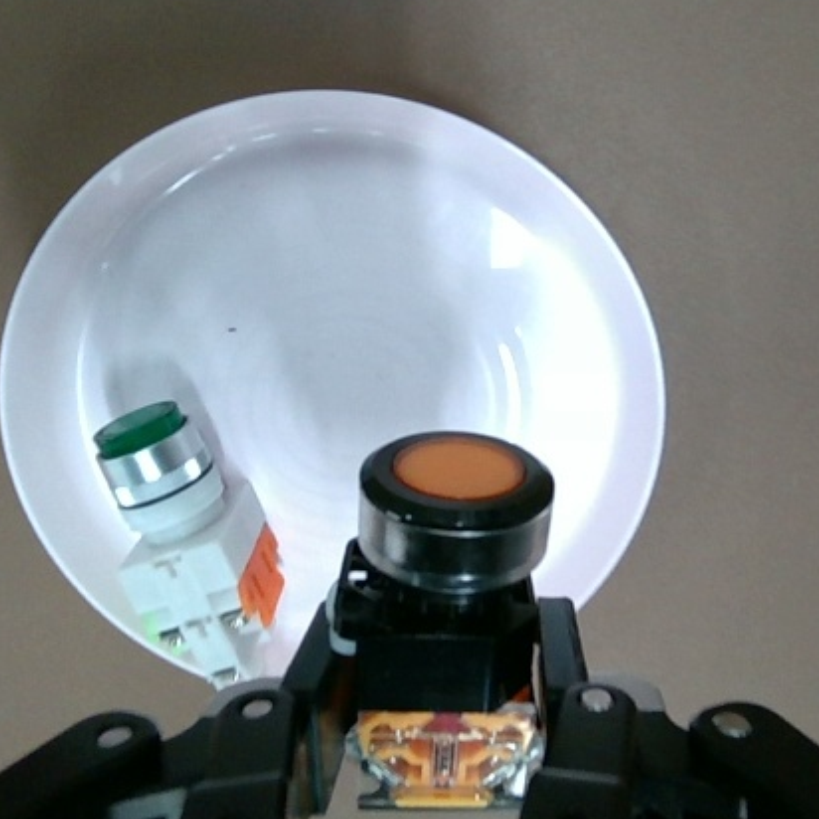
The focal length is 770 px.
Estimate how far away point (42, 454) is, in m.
0.214
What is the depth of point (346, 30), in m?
0.202
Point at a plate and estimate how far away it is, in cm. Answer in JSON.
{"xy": [338, 271], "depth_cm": 21.9}
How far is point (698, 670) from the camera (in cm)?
27.6
